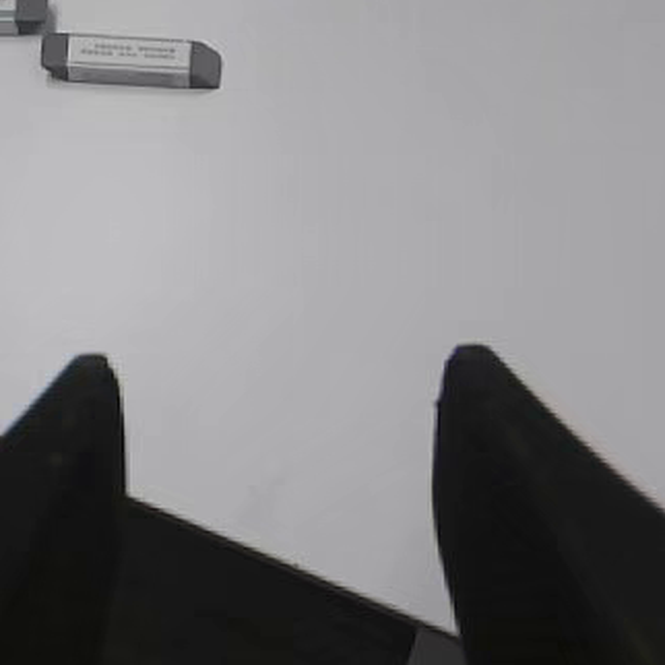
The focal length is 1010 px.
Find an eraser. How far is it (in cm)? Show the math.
Location: (102, 58)
Edge pixels: (41, 56), (219, 66)
Size in pixels = sqrt((219 - 41)^2 + (66 - 56)^2) = 178 px
True size ≈ 6.3 cm
Distance = focal length * true size / size in pixels = 1010 * 6.3 / 178 = 35.7 cm
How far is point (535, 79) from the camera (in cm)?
38.3
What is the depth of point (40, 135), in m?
0.361
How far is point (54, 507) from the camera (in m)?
0.088
